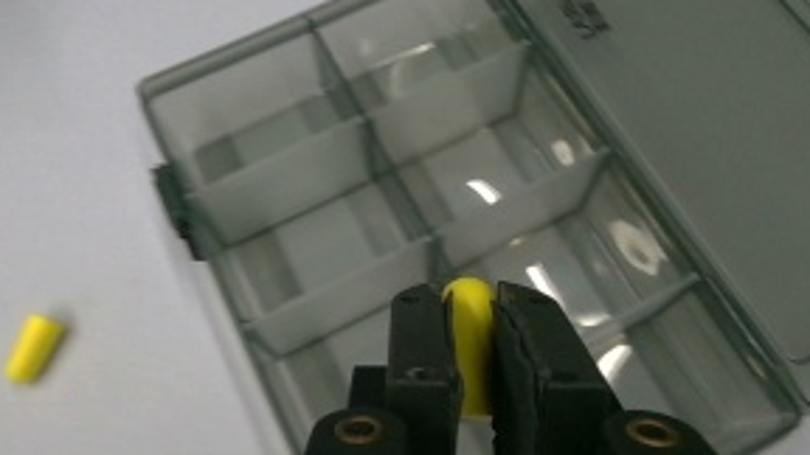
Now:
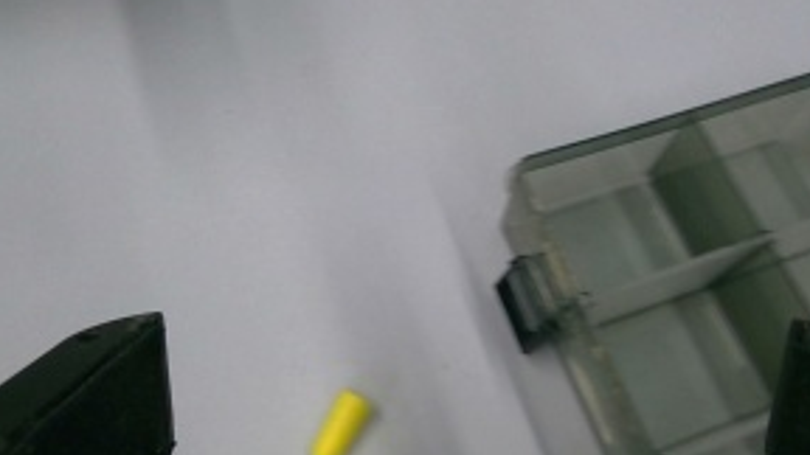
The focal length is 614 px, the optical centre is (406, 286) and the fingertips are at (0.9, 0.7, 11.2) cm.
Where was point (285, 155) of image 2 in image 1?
out of view
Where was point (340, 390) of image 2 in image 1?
[27, 315]
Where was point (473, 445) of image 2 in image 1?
[157, 346]
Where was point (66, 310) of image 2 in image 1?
out of view
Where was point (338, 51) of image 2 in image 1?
[48, 16]
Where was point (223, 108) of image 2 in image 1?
out of view
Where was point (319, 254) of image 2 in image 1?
[24, 201]
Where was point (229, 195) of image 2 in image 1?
out of view
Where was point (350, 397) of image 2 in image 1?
[35, 320]
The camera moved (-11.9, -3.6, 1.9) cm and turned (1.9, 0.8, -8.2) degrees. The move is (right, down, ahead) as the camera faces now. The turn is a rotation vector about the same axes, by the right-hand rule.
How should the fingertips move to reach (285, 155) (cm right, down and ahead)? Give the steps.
Match in image 1: out of view, so can't triangulate
Depth: about 23.9 cm
Right of the camera = (x - centre x) * depth / focal length = (285 - 406) * 23.9 / 614 = -4.7 cm
Down from the camera = (y - centre y) * depth / focal length = (155 - 286) * 23.9 / 614 = -5.1 cm
Offset = (right, down, depth) - fingertips = (-4.7, -5.1, 23.9) - (0.9, 0.7, 11.2) = (-5.6, -5.8, 12.7) cm
Between the fingers? no
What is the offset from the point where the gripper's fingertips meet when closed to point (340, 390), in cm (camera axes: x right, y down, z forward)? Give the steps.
Match in image 1: (27, 315)
Lens distortion: small
Corrected for the turn = (27, 315) rotated by (-1.9, -0.8, 8.2) degrees = (13, 280)
Disparity in x = 13 - 340 = -327 px
Pixels from centre = 13 - 406 = -393 px
Depth = (focal length * move right - pixels from centre * move ahead) / disparity = (614 * (-11.9) - (-393) * 1.9) / (-327) = (-7306.6 - (-746.7)) / (-327) = -6559.9 / (-327) = 20.1 cm
Right of the camera = (x - centre x) * depth / focal length = (340 - 406) * 20.1 / 614 = -2.2 cm
Down from the camera = (y - centre y) * depth / focal length = (390 - 286) * 20.1 / 614 = 3.4 cm
Offset = (right, down, depth) - fingertips = (-2.2, 3.4, 20.1) - (0.9, 0.7, 11.2) = (-3.1, 2.7, 8.9) cm
Between the fingers? no
